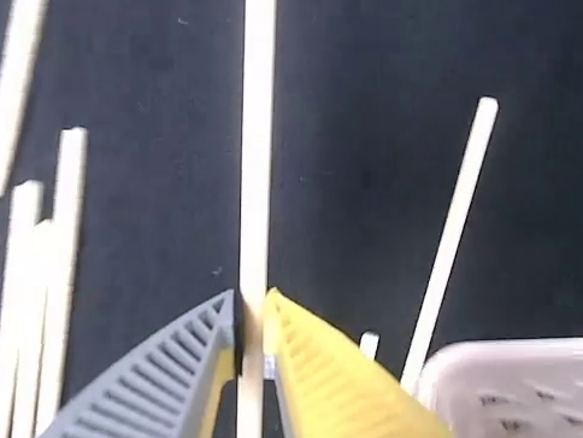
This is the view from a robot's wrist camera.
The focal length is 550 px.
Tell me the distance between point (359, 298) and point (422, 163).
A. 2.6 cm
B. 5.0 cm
B. 5.0 cm
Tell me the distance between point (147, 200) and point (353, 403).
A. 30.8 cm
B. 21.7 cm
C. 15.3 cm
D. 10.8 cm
D. 10.8 cm
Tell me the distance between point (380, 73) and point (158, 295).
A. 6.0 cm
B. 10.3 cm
B. 10.3 cm
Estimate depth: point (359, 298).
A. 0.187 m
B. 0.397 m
A. 0.187 m
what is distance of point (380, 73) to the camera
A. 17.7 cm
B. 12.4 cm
A. 17.7 cm
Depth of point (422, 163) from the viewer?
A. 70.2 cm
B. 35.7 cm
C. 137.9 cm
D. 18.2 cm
D. 18.2 cm
